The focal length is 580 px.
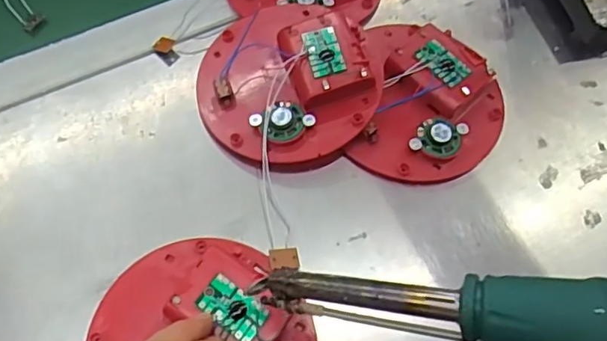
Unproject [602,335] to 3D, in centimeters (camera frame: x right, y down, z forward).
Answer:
(10.1, 5.6, 20.6)

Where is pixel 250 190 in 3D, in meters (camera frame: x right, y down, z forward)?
(-0.034, 0.012, 0.365)

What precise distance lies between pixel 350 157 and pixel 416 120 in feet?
0.165

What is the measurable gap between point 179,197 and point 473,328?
198 mm

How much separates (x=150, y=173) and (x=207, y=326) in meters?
0.115

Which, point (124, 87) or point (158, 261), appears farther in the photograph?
point (124, 87)

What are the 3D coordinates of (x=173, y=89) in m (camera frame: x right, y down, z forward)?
(-0.090, -0.056, 0.395)

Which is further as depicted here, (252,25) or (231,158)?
(252,25)

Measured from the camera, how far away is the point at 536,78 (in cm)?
43.2

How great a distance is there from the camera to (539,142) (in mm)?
399

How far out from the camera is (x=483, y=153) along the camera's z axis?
388mm

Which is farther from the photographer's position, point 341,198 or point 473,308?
point 341,198

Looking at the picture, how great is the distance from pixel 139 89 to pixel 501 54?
266 mm

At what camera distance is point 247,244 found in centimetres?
34.5

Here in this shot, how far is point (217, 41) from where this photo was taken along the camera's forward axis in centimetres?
40.8

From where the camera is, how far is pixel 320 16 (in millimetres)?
393

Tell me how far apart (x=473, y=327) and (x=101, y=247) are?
0.218 m

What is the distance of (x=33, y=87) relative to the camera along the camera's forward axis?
0.394 meters

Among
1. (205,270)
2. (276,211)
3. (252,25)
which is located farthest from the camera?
(252,25)

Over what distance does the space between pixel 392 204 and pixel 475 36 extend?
0.526 ft

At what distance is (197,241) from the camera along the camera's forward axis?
1.119 ft

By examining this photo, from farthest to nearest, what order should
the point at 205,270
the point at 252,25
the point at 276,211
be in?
the point at 252,25, the point at 276,211, the point at 205,270

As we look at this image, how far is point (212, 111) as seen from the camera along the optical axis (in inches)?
15.10
